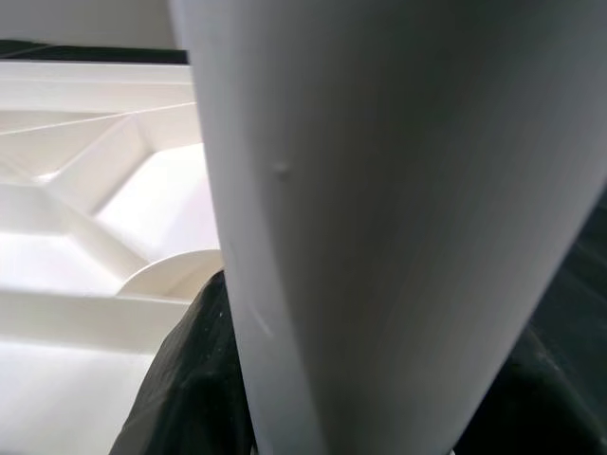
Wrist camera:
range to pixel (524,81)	4 centimetres
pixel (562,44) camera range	4 centimetres
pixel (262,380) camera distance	6 centimetres
